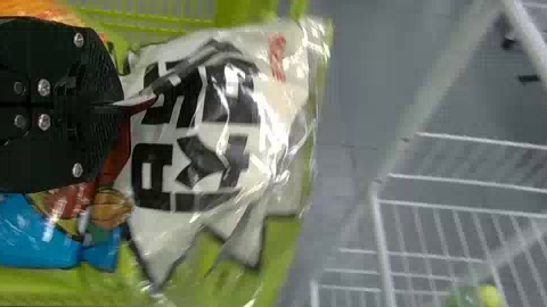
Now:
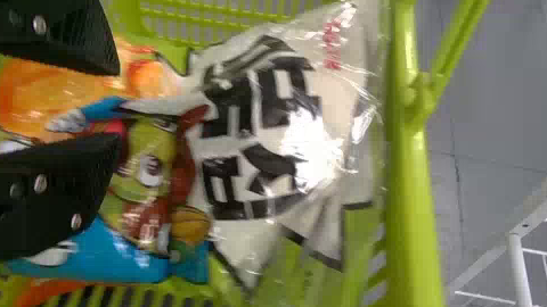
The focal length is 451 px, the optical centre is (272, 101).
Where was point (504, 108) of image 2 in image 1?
[390, 101]
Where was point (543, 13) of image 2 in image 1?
[419, 17]
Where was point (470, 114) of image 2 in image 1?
[361, 108]
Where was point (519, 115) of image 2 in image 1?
[402, 107]
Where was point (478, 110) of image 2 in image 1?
[368, 105]
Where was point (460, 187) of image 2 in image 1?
[356, 173]
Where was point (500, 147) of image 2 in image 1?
[388, 135]
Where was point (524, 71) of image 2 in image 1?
[406, 68]
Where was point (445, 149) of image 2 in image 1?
[341, 141]
